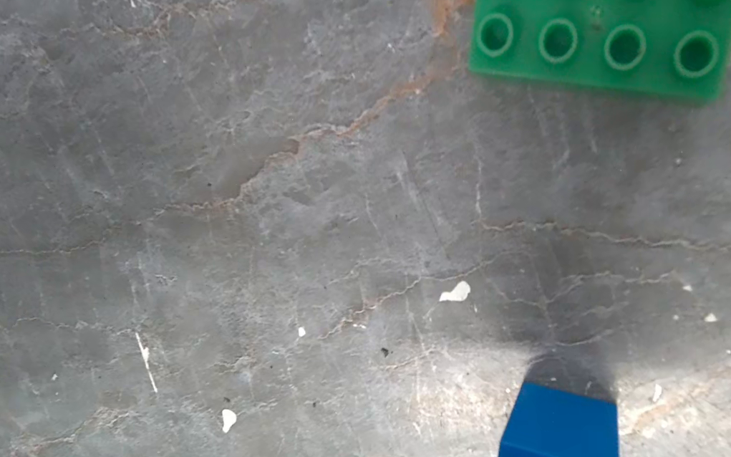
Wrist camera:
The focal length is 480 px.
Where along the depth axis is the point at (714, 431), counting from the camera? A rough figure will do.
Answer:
12 centimeters
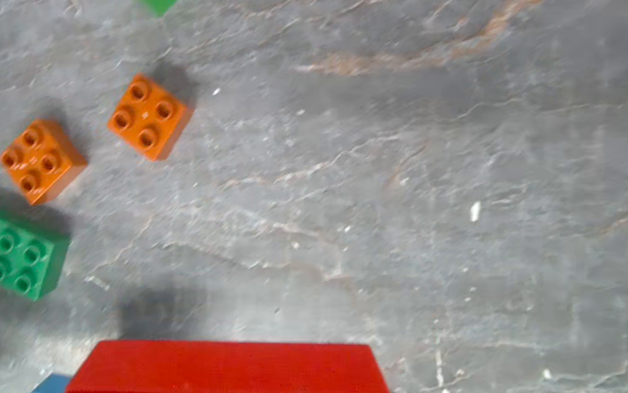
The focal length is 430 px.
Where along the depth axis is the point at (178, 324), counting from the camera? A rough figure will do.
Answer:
23 centimeters
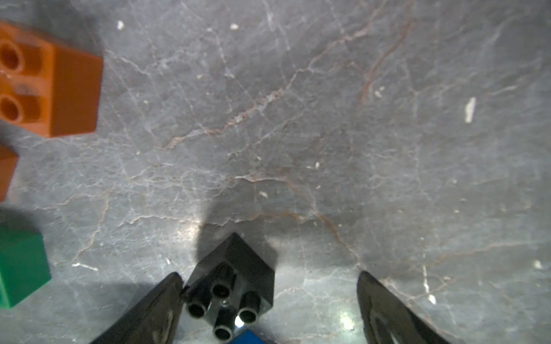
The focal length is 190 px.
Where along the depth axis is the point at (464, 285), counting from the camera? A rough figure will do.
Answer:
10 centimeters
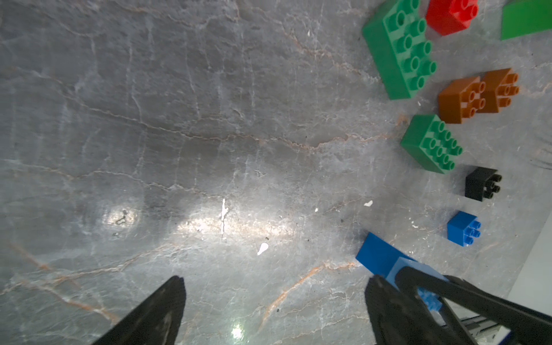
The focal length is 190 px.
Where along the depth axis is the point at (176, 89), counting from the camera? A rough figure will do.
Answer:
11 centimeters
